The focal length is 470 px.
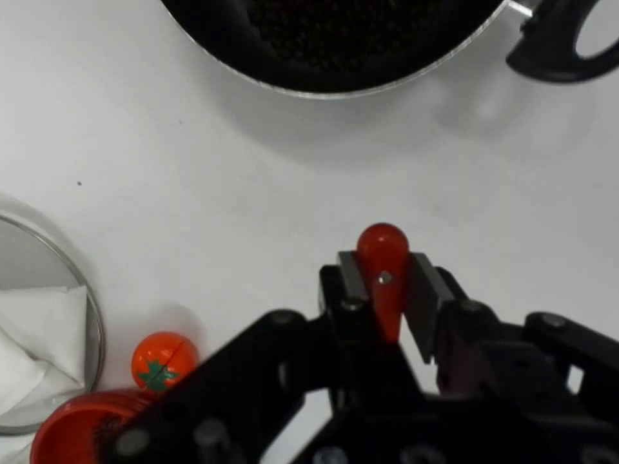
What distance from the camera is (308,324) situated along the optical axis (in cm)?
11.9

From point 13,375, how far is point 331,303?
0.389 metres

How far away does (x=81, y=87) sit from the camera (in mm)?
406

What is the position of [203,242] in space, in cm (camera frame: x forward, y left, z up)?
(43.0, 9.7, -1.0)

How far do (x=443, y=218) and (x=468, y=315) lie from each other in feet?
0.936

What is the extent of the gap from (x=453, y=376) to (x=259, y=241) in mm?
311

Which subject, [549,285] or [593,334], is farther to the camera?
[549,285]

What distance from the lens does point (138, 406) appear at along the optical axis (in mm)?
400

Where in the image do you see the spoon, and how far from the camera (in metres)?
[383, 244], 0.165 metres

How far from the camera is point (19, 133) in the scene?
423 millimetres

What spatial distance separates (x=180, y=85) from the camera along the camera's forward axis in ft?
1.302

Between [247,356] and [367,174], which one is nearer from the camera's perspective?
[247,356]

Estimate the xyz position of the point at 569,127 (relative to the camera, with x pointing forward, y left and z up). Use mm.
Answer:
(373, -200, 80)

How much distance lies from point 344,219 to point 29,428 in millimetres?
377

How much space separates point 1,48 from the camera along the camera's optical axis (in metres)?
0.405

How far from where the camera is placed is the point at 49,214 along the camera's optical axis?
1.440 feet

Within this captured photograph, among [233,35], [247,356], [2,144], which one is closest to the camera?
[247,356]

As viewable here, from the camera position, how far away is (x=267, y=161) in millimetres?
405
